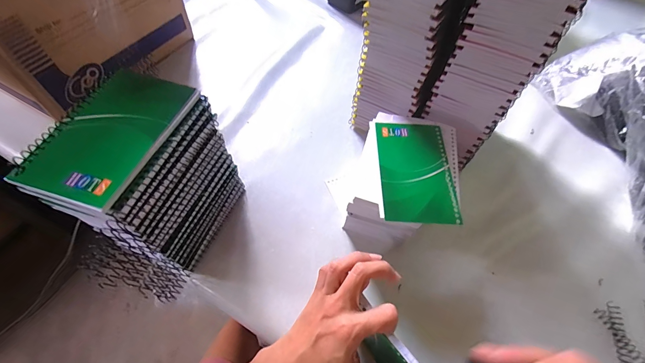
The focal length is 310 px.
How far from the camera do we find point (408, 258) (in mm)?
391

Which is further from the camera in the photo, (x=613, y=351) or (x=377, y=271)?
(x=613, y=351)

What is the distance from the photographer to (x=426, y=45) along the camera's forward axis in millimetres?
348

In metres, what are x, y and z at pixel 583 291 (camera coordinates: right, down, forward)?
(0.313, 0.132, 0.370)

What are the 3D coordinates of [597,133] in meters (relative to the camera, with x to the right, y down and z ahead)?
(0.450, -0.079, 0.504)

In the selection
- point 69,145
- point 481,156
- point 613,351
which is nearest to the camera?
point 69,145

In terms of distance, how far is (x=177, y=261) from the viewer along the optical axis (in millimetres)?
324

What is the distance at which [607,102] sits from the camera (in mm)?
480

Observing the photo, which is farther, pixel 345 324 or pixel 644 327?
pixel 644 327

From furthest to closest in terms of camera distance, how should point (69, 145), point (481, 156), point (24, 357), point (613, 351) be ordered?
point (24, 357)
point (481, 156)
point (613, 351)
point (69, 145)

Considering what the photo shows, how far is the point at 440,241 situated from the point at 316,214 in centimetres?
16.7

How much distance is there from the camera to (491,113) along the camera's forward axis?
0.38m

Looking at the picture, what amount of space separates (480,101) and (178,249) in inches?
15.28

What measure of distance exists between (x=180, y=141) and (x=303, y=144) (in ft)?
0.78

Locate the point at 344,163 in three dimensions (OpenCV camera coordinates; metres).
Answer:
(0.033, -0.026, 0.463)

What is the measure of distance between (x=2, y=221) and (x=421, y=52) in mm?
1389

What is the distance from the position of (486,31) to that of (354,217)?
248 millimetres

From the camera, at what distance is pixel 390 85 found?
0.41 m

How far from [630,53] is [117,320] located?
4.822 ft

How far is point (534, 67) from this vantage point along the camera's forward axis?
12.87 inches

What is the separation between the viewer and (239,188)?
1.360 ft

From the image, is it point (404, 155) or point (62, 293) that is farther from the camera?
point (62, 293)

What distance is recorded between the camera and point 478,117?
1.290 ft
